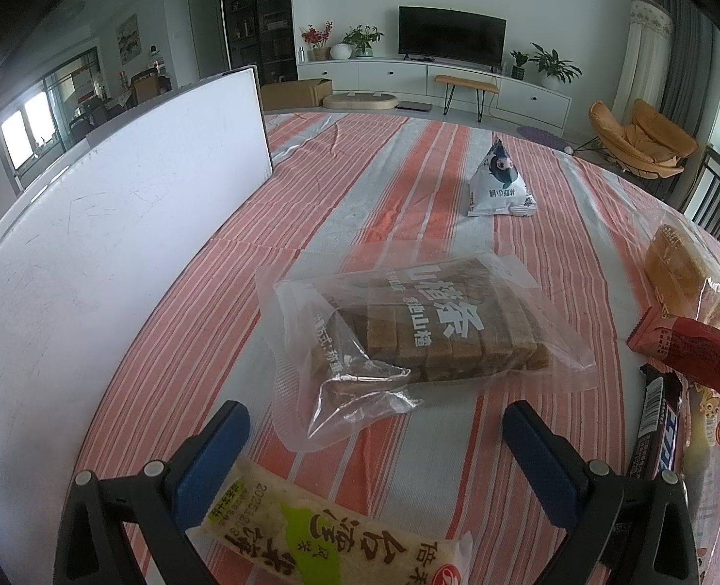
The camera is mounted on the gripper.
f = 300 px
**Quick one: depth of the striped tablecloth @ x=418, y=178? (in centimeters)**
~22.6 centimeters

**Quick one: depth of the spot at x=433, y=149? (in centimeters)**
~26.9 centimeters

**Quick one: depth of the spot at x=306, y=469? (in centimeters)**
~9.6 centimeters

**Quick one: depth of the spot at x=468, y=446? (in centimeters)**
~9.8 centimeters

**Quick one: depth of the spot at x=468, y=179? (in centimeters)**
~22.8 centimeters

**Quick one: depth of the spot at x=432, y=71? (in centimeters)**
~192.2 centimeters

